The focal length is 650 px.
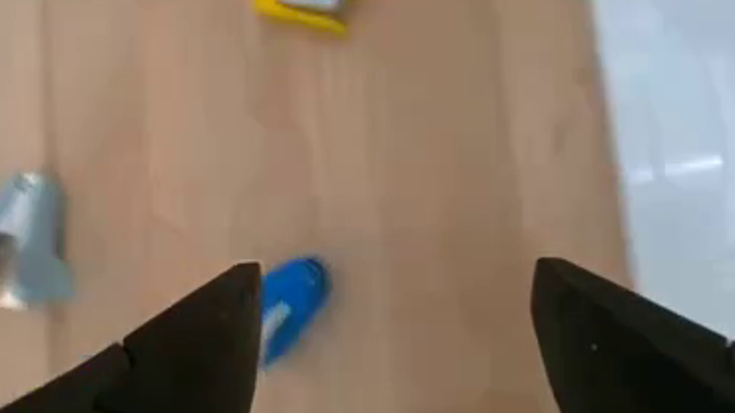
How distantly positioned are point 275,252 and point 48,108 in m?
0.125

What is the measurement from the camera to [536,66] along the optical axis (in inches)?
8.23

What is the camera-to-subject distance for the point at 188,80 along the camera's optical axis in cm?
24.8

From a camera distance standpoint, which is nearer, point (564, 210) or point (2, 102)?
point (564, 210)

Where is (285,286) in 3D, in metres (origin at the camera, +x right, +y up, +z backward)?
(-0.027, -0.026, -0.214)

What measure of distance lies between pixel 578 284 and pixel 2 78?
0.903 ft

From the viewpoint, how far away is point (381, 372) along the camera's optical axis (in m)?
0.221

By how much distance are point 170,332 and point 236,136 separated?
0.564 ft

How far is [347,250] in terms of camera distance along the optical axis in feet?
0.742

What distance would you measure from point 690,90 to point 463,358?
10.7cm

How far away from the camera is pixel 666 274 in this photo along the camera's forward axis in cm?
19.4

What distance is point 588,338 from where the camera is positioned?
0.088 m

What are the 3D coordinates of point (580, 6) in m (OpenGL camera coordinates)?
(0.068, 0.064, -0.206)

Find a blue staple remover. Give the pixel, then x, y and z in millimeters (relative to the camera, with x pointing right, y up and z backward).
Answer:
[285,302], at (-27, -32, -215)

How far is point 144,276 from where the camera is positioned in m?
0.251

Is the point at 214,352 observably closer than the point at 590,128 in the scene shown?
Yes

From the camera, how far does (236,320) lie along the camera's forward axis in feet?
0.280
